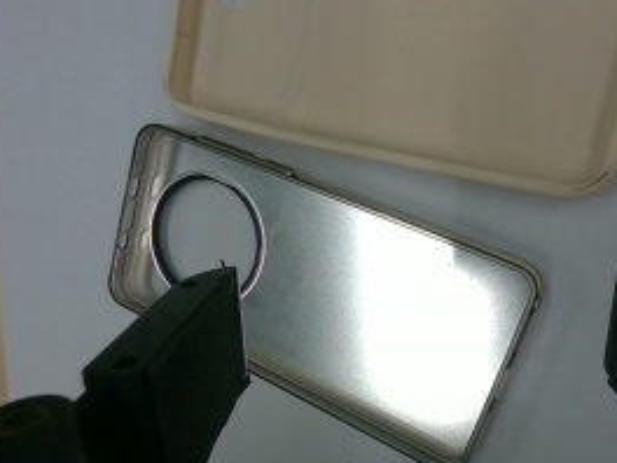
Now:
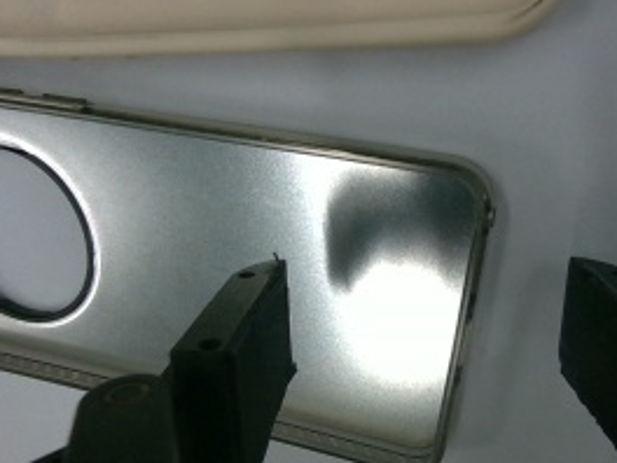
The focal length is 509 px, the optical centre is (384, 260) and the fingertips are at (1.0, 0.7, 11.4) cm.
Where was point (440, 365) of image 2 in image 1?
[480, 397]
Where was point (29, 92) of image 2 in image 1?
[258, 156]
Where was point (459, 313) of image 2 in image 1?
[502, 361]
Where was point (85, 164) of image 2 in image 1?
[275, 208]
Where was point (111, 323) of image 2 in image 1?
[253, 315]
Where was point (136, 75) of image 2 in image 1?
[331, 162]
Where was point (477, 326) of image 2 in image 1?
[513, 373]
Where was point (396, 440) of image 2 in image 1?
[433, 448]
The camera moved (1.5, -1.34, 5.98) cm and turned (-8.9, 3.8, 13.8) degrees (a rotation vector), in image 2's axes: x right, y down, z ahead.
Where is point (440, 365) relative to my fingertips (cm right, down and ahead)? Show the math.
In image 1: (480, 397)
Lens distortion: small
With the camera's turn undone = (480, 397) rotated by (8.9, -3.8, -13.8) degrees = (463, 293)
Disparity in y = 293 - 365 = -72 px
Pixels from centre = 293 - 260 = 33 px
Depth = (focal length * move down - pixels from centre * move ahead) / disparity = (509 * (-1.34) - 33 * 5.98) / (-72) = (-682.06 - 197.34) / (-72) = -879.4 / (-72) = 12.2 cm
Right of the camera = (x - centre x) * depth / focal length = (440 - 384) * 12.2 / 509 = 1.3 cm
Down from the camera = (y - centre y) * depth / focal length = (365 - 260) * 12.2 / 509 = 2.5 cm
From the fingertips = (right, down, depth) - fingertips = (1.3, 2.5, 12.2) - (1.0, 0.7, 11.4) = (0.3, 1.8, 0.8) cm
Between the fingers? no
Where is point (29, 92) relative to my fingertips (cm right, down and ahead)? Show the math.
In image 1: (258, 156)
Lens distortion: small
With the camera's turn undone = (258, 156) rotated by (8.9, -3.8, -13.8) degrees = (183, 108)
Disparity in x = 183 - 29 = 154 px
Pixels from centre = 183 - 384 = -201 px
Depth = (focal length * move right - pixels from centre * move ahead) / disparity = (509 * 1.5 - (-201) * 5.98) / 154 = (763.5 - (-1201.98)) / 154 = 1965.48 / 154 = 12.8 cm
Right of the camera = (x - centre x) * depth / focal length = (29 - 384) * 12.8 / 509 = -8.9 cm
Down from the camera = (y - centre y) * depth / focal length = (92 - 260) * 12.8 / 509 = -4.2 cm
From the fingertips = (right, down, depth) - fingertips = (-8.9, -4.2, 12.8) - (1.0, 0.7, 11.4) = (-9.9, -4.9, 1.4) cm
Between the fingers? no
